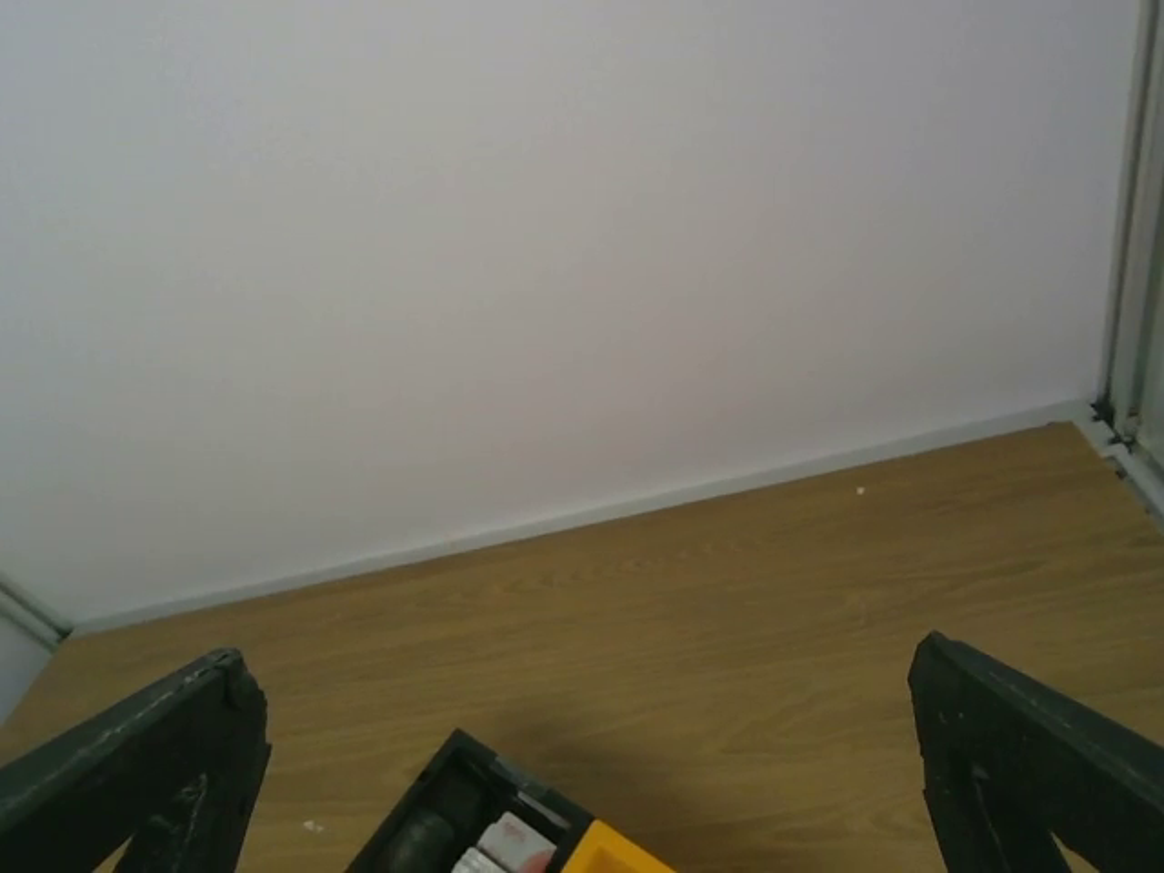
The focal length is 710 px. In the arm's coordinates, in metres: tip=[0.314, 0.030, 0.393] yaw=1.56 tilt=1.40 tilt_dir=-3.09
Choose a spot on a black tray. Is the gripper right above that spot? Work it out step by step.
Black tray: at (457, 815)
Where the gripper would land: below the image
Offset right in the image ≈ -0.212 m
Offset up in the image ≈ 0.166 m
Image right, in the arm's axes = (cos(yaw), sin(yaw)) = (cos(1.56), sin(1.56)) = (0.011, 1.000)
Image up, in the arm's axes = (-sin(yaw), cos(yaw)) = (-1.000, 0.011)
Move = offset right × image right + offset up × image up = -0.212 × (0.011, 1.000) + 0.166 × (-1.000, 0.011) = (-0.168, -0.210) m
Target = tip + move = (0.314, 0.030) + (-0.168, -0.210) = (0.146, -0.180) m
Length of the move = √((-0.168)² + (-0.210)²) = 0.269 m
Lined up (within 0.02 m)? 0.269 ≥ 0.02, so no
